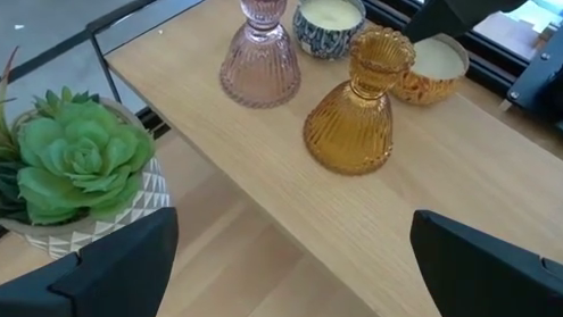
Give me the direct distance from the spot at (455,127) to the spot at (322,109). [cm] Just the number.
12.2

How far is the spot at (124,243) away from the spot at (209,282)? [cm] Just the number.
31.5

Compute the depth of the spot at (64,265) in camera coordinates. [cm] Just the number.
6.6

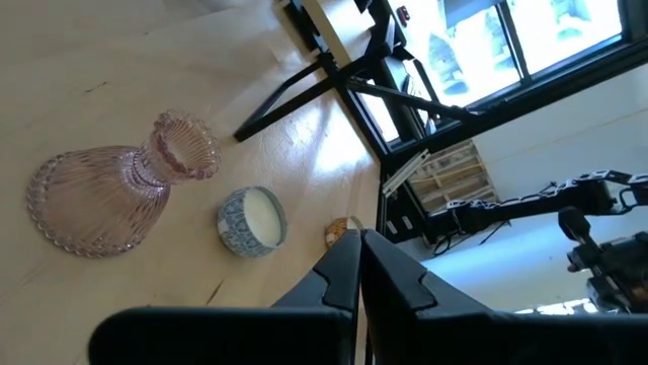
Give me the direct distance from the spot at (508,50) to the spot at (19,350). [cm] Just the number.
331.0

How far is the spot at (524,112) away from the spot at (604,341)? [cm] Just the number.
73.3

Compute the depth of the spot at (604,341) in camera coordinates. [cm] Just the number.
3.5

